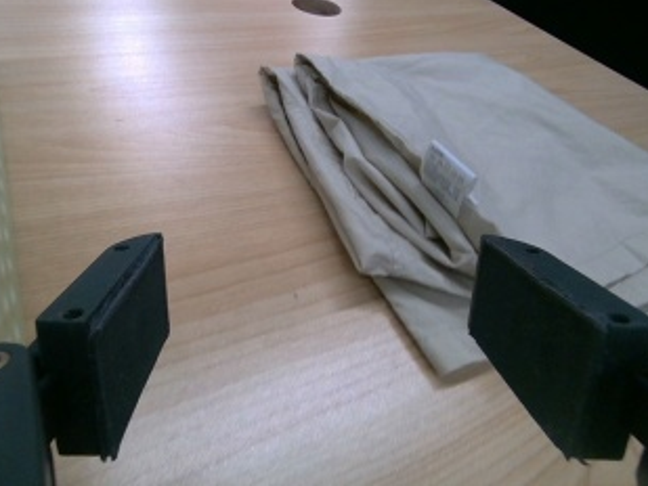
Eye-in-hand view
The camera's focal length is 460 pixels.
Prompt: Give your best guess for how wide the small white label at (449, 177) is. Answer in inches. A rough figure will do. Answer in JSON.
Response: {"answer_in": 1}

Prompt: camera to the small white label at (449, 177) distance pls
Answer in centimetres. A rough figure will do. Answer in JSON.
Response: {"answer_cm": 19}

